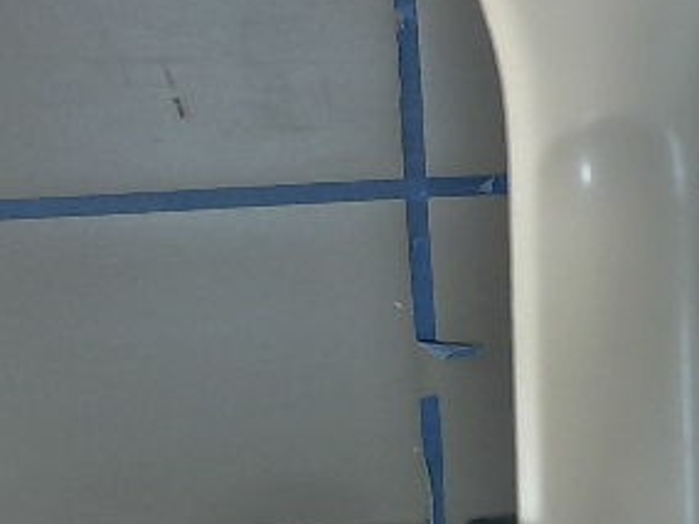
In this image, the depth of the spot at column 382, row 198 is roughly 53.4 cm.
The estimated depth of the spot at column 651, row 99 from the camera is 12.6 cm.
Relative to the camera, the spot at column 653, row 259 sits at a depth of 12.8 cm.
